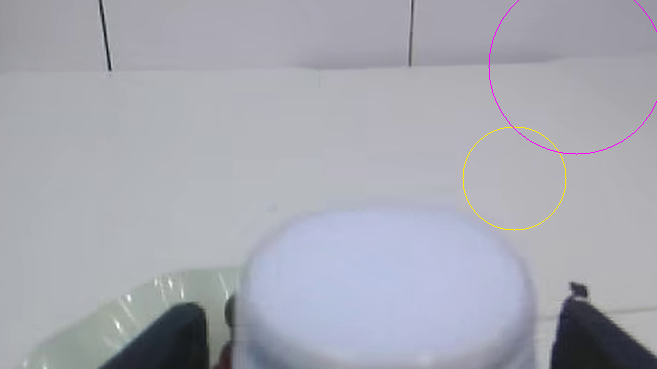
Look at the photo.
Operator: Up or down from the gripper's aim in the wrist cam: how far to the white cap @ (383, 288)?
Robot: Up: 1.1 inches
